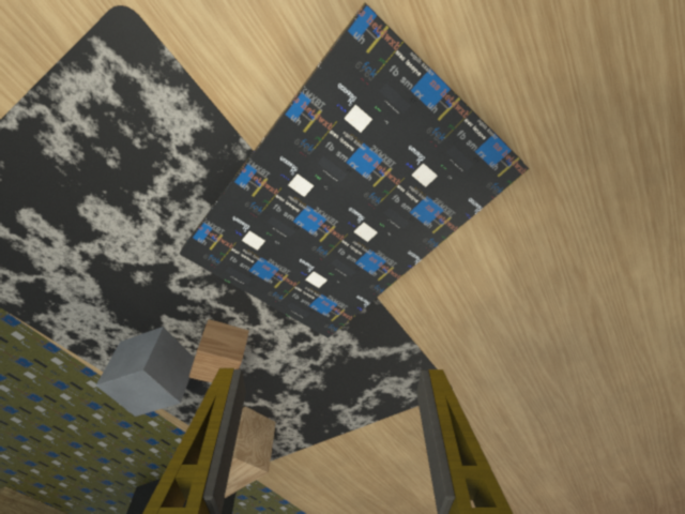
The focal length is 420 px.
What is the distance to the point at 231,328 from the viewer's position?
39.9cm

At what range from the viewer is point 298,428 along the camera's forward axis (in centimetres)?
51.0

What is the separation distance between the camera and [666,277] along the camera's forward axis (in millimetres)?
370

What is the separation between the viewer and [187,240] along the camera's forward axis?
0.337 metres

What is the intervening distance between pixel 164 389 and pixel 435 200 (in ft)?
0.946

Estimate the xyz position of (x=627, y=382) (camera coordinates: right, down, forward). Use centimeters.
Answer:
(31.3, 13.8, 45.9)

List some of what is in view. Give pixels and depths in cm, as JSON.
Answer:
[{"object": "block", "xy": [218, 350], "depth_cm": 37.4}, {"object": "book", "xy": [352, 182], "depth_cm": 29.9}, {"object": "cube", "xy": [148, 372], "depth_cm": 36.6}]

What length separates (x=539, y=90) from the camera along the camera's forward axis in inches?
10.79

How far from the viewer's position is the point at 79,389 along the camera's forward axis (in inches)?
64.74

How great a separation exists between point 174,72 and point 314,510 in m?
0.638

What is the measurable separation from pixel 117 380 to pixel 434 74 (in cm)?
35.6

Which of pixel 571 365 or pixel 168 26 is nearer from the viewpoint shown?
pixel 168 26

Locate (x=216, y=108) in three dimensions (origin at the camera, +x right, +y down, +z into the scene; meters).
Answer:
(-0.084, -0.099, 0.280)

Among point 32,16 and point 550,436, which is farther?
point 550,436

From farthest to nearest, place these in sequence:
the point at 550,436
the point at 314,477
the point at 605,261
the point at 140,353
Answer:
the point at 314,477
the point at 550,436
the point at 140,353
the point at 605,261

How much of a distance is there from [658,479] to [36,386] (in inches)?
76.88

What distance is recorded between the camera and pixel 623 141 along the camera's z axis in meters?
0.295

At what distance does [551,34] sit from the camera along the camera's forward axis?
25.5 cm
